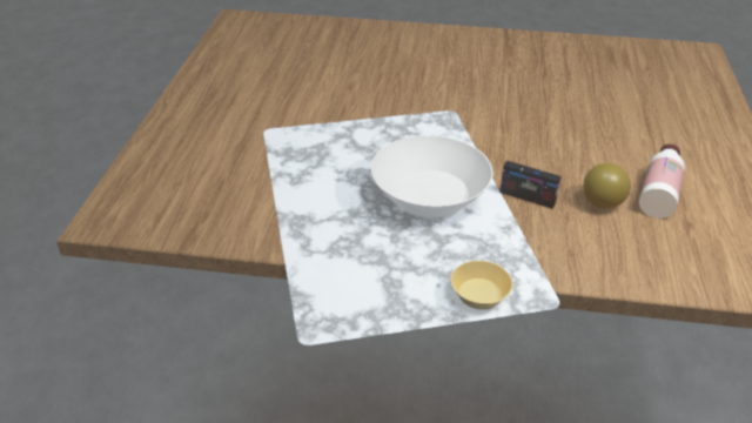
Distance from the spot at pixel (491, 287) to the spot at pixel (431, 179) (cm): 23.8
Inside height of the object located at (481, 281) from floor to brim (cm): 2.1
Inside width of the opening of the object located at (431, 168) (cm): 17.3
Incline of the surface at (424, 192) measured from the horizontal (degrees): 0
